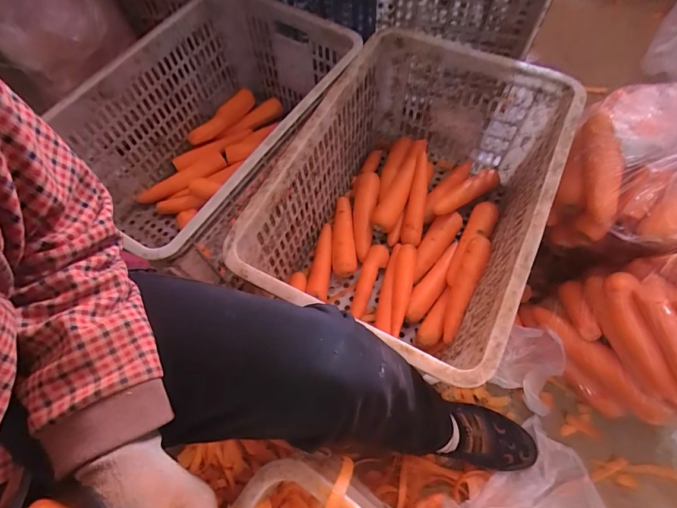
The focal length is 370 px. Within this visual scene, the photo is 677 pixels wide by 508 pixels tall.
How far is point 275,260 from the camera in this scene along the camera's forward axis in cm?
60.4

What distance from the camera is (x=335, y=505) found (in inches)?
13.73

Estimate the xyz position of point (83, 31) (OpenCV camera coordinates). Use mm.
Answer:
(-450, -393, 647)

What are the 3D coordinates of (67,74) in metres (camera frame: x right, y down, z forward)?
(-0.540, -0.358, 0.730)

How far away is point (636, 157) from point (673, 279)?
0.167 m

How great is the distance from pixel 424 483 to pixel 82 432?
513 millimetres

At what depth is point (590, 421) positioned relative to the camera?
0.609 meters

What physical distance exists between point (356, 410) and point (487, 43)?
728 mm

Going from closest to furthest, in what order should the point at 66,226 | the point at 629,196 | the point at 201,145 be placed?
the point at 66,226, the point at 629,196, the point at 201,145

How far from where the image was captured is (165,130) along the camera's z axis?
2.536 ft

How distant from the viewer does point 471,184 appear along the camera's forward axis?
0.710m

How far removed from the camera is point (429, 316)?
64.8 centimetres

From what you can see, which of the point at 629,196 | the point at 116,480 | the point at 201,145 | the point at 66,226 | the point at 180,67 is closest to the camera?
the point at 116,480

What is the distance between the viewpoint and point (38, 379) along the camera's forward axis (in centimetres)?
26.0

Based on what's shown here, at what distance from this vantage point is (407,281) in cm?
65.4

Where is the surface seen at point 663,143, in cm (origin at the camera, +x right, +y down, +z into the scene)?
(43.1, -14.7, 48.7)

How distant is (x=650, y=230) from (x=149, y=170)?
0.889 meters

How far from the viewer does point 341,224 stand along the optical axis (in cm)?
71.5

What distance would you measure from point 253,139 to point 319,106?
1.107ft

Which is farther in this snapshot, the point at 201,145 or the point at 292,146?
the point at 201,145

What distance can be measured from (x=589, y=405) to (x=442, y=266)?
32.0cm

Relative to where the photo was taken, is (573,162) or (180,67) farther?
(180,67)

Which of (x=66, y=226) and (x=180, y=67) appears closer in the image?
(x=66, y=226)
